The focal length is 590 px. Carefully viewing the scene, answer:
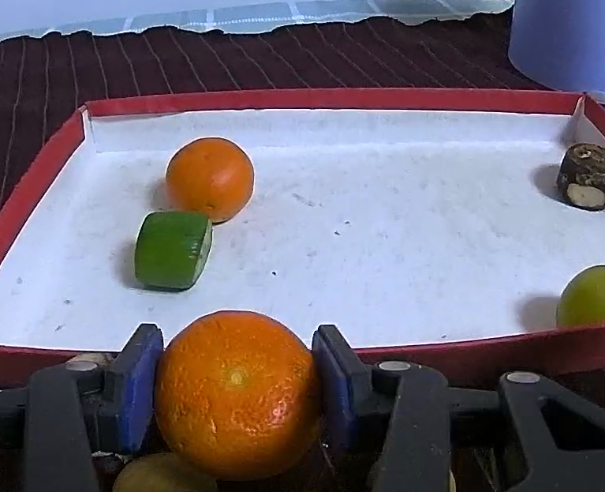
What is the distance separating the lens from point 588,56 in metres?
0.410

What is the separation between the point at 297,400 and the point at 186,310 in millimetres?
130

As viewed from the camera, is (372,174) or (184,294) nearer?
(184,294)

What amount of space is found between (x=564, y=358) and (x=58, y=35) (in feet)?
1.802

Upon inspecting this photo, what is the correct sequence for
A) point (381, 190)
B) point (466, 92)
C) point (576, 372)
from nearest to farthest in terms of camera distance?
point (576, 372) < point (381, 190) < point (466, 92)

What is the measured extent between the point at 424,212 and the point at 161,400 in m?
0.201

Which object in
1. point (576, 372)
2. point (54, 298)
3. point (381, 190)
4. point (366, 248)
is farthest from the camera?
point (381, 190)

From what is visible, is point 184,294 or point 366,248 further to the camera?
point 366,248

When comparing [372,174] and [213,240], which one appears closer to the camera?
[213,240]

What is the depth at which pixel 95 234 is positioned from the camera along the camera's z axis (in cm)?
28.4

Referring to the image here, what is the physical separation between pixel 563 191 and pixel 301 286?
157 millimetres

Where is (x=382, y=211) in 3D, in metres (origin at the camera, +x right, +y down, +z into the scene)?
(0.041, -0.017, 0.301)

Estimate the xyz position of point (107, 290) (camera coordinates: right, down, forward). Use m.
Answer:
(-0.087, 0.021, 0.255)

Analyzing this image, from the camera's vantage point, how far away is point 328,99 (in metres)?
0.339

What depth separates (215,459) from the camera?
12.2 cm

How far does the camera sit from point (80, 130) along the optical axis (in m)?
0.322

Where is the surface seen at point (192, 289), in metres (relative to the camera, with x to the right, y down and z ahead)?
(-0.048, 0.019, 0.257)

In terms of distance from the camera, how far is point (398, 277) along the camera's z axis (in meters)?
0.262

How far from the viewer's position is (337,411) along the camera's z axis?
114 millimetres

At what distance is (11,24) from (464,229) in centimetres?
86.3

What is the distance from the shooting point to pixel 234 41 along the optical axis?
51.7 centimetres

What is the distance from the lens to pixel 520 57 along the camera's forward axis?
465 millimetres
